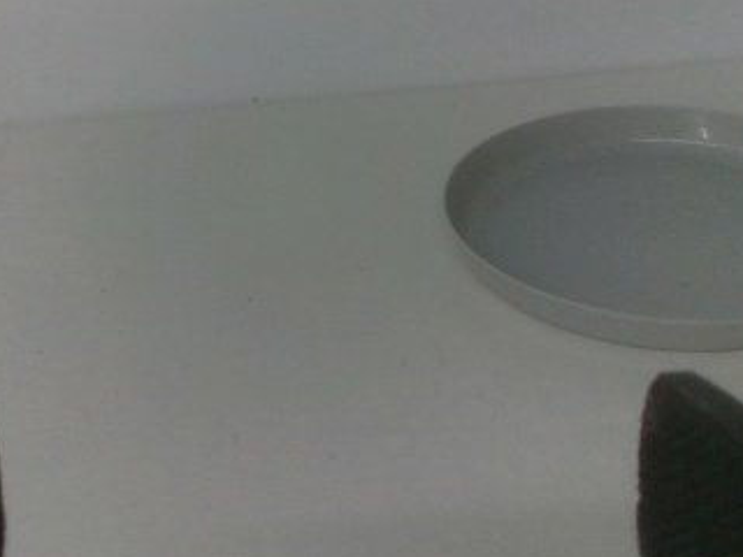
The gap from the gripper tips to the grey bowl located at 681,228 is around 40.3 cm.
